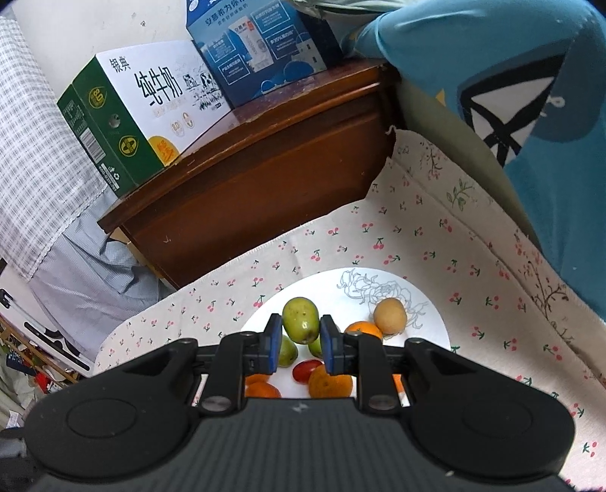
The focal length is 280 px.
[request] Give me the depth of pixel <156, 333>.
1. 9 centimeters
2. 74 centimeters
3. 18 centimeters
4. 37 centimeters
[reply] 4.
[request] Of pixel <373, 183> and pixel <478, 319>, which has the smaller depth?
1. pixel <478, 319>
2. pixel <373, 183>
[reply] 1.
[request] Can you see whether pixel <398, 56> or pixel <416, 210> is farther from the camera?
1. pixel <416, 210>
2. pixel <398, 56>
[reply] 1.
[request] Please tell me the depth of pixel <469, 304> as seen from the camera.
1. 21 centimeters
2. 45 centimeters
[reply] 1.
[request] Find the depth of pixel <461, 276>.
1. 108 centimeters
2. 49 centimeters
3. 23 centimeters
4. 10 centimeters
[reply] 3.
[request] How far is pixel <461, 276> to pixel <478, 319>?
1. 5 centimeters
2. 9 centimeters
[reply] 1.
